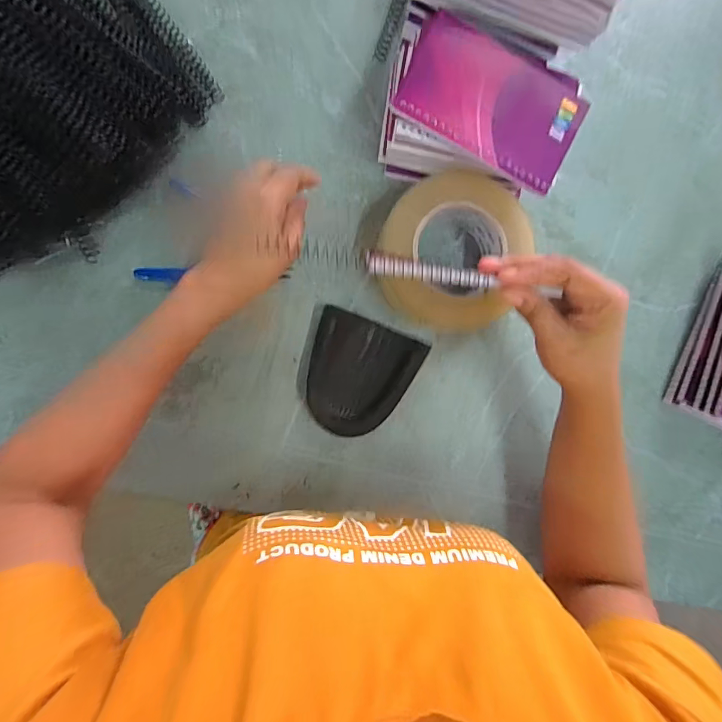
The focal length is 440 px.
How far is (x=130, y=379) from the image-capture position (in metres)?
0.298

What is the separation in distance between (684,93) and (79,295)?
0.609 meters

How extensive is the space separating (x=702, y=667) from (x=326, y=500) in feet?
0.957

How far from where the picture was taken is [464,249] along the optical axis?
414mm

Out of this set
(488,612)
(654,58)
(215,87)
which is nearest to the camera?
(488,612)

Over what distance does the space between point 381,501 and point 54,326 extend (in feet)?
1.100

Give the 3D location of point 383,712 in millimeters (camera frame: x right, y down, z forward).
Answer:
(10, 160, 199)

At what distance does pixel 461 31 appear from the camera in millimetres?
328

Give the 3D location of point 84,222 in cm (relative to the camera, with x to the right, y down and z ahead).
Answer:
(-23.6, -11.8, 37.4)

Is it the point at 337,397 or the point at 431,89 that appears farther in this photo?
the point at 337,397

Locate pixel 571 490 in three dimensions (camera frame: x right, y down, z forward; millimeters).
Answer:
(173, 106, 361)

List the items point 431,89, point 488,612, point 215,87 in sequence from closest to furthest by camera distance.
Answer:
1. point 488,612
2. point 431,89
3. point 215,87

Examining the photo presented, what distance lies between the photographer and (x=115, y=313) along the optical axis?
0.397 m

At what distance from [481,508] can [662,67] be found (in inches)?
18.40

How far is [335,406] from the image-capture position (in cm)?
39.4

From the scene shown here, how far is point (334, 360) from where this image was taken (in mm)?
392

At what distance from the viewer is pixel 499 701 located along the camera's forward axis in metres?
0.210

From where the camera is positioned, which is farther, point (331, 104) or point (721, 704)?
point (331, 104)

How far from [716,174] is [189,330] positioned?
20.57 inches

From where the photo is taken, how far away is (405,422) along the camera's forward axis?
423mm

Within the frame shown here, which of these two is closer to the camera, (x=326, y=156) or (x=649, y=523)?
(x=326, y=156)

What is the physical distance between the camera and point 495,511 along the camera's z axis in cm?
43.0

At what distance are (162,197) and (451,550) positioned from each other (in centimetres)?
37.1
